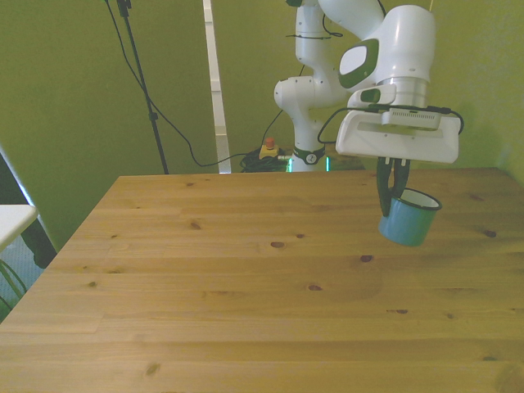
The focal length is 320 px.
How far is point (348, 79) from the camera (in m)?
0.601
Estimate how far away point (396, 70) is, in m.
0.522
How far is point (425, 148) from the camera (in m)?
0.535
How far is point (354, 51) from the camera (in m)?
0.584
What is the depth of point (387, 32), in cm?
54.1
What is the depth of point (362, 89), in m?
0.610
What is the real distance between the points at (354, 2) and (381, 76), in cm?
24.5
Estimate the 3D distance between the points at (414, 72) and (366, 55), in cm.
9.2
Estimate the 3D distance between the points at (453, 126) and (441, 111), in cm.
3.4
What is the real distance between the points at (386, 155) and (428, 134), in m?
0.075
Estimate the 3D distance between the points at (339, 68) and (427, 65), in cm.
16.1
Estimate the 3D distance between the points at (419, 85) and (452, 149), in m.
0.119
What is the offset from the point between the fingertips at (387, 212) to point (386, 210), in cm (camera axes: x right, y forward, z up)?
-0.6, -1.1, 0.5
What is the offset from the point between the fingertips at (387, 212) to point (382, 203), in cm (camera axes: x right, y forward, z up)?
-1.1, -0.6, 1.6
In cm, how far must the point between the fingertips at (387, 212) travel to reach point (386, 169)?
7.5
